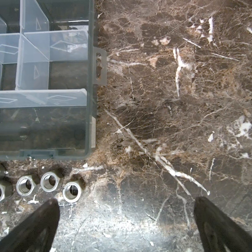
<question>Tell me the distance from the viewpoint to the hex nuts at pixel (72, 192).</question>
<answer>18.8 centimetres</answer>
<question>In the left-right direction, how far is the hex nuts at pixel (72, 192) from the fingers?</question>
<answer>left by 7.1 centimetres</answer>
